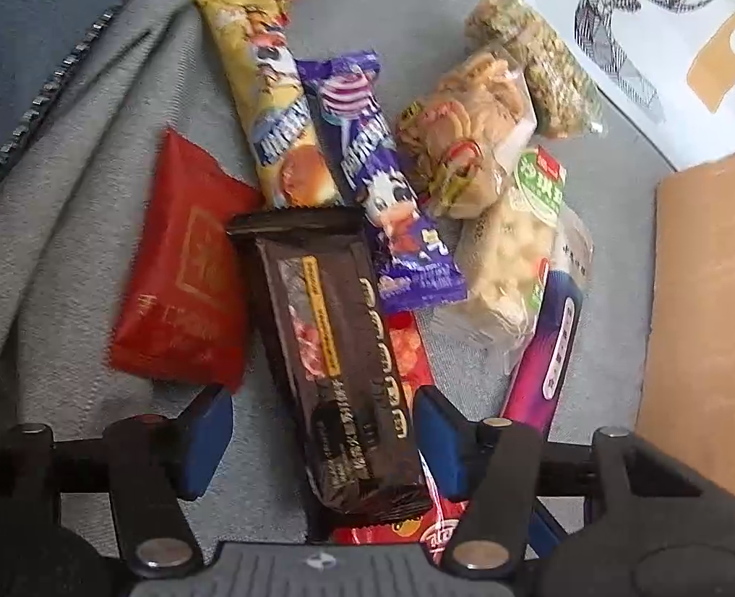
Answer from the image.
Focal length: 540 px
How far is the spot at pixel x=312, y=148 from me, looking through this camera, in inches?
7.6
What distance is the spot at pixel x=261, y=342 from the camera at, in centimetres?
19.0
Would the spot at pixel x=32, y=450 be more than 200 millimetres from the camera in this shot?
nope
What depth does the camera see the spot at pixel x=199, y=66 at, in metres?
0.193
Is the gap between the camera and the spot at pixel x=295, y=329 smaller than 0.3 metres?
yep
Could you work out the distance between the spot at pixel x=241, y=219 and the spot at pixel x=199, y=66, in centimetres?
7.2
